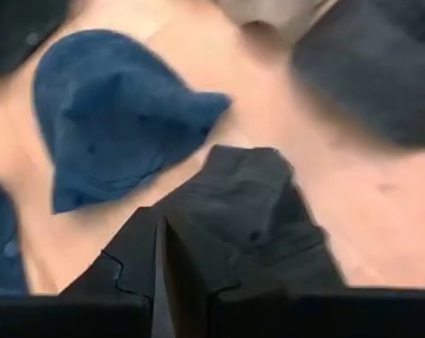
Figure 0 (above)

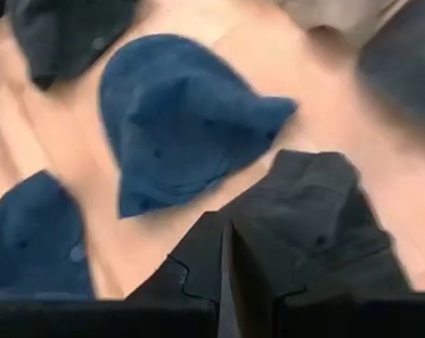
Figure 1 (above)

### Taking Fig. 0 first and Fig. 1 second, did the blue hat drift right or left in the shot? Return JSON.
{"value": "right"}

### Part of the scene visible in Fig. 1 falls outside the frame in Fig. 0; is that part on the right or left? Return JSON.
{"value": "left"}

